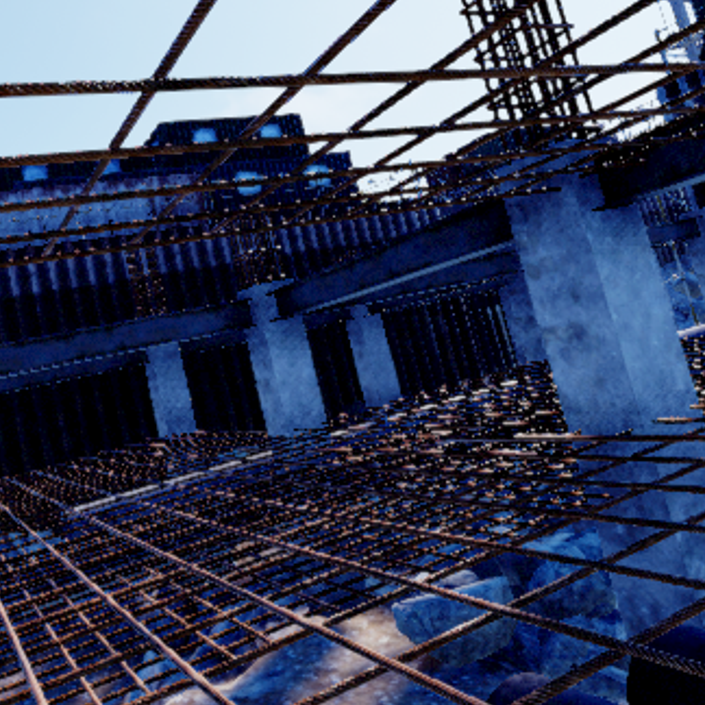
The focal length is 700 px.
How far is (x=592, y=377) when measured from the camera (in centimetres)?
532

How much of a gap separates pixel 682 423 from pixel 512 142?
37.6m

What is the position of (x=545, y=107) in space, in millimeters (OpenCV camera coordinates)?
(767, -1030, 2985)

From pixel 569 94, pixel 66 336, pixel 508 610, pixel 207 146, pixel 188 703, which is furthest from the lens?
pixel 66 336

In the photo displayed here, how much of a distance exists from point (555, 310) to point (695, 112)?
2.00 m

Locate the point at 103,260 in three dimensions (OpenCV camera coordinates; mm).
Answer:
(-6696, -2514, 17579)

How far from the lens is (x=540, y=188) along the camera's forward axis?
17.3 feet

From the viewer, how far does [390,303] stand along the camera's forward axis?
15.6 meters

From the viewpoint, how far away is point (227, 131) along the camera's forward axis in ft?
83.9

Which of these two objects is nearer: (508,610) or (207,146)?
(207,146)

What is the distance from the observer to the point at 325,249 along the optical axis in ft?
70.6

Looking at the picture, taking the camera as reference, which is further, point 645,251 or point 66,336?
point 66,336

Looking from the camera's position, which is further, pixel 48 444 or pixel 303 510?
pixel 48 444

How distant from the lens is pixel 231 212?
319 cm

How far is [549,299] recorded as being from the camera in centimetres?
545

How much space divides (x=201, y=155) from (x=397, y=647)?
20.7 m

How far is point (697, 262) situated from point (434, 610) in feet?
35.1

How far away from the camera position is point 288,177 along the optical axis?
284 centimetres

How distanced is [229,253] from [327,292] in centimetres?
1209

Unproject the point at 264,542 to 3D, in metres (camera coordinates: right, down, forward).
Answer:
(-0.52, 1.03, 3.93)

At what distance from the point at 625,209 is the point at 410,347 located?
17439mm

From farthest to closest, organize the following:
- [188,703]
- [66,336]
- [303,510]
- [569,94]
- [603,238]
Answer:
[66,336], [188,703], [603,238], [303,510], [569,94]

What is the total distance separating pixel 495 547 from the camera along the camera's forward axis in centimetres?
313
